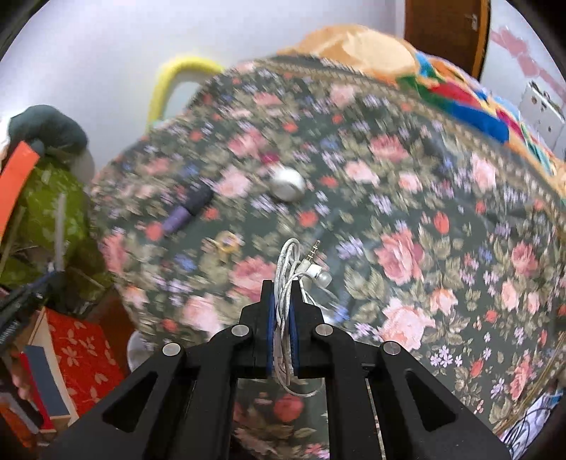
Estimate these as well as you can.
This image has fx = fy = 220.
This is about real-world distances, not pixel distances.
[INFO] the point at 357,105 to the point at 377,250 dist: 0.254 metres
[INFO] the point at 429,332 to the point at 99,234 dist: 0.451 metres
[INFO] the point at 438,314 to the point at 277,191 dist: 0.231 metres
